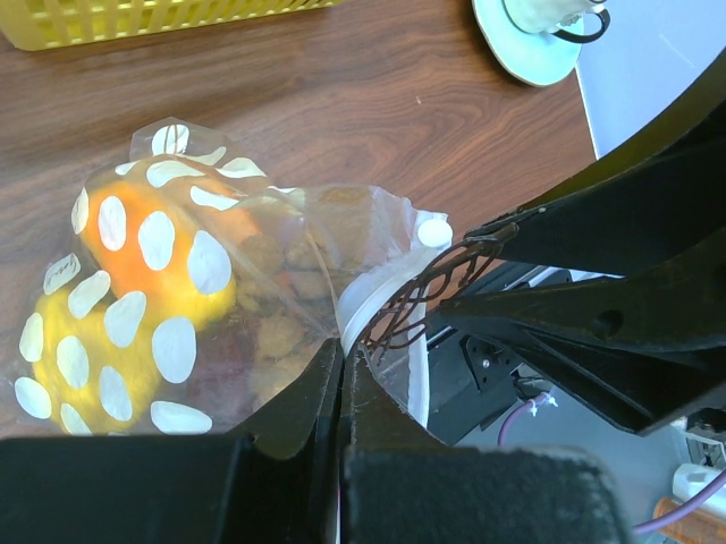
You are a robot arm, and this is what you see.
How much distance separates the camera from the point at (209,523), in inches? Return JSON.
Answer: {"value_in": 1.2}
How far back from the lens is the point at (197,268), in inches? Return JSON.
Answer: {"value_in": 7.4}
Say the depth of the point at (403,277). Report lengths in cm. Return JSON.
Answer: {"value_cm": 14.8}
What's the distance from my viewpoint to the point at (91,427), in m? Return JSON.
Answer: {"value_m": 0.246}
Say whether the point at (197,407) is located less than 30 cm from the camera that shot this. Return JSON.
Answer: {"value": true}
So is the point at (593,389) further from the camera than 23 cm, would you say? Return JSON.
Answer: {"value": false}
